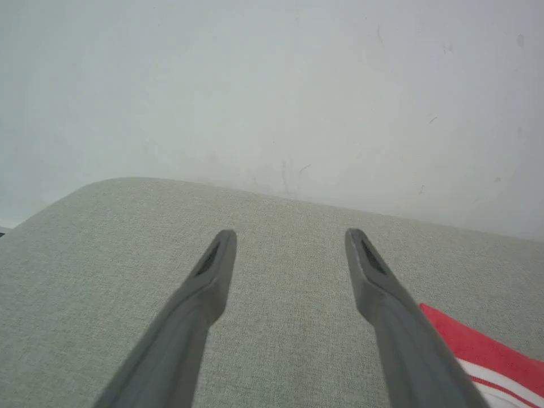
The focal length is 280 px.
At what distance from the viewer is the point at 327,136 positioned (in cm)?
48.5

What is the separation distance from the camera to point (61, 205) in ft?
1.206

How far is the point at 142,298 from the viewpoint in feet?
0.786

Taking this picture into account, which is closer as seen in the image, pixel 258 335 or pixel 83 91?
pixel 258 335

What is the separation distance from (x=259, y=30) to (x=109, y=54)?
0.850 feet

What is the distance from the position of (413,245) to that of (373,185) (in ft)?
0.666

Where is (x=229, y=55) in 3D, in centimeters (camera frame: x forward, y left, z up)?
(45.5, 6.6, 23.7)

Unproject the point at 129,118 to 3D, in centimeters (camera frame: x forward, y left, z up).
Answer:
(54.3, 26.3, 15.9)

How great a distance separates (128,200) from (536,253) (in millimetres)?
562

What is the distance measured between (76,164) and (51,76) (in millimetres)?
173

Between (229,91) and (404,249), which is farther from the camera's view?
(229,91)

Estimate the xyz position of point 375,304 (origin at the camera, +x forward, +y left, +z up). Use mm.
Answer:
(77, -30, -30)

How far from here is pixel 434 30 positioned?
37.3 centimetres

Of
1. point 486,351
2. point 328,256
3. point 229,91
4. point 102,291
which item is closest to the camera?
point 486,351

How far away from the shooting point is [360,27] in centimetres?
39.6

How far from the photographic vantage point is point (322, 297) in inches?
9.52

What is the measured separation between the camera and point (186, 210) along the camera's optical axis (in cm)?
37.4

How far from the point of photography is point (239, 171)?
1.830 feet

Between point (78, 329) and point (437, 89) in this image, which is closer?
point (78, 329)

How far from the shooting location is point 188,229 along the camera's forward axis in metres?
0.331

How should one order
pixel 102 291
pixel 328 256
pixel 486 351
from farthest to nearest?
1. pixel 328 256
2. pixel 102 291
3. pixel 486 351

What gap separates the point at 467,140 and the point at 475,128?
21 mm

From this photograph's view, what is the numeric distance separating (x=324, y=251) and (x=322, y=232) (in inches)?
1.60
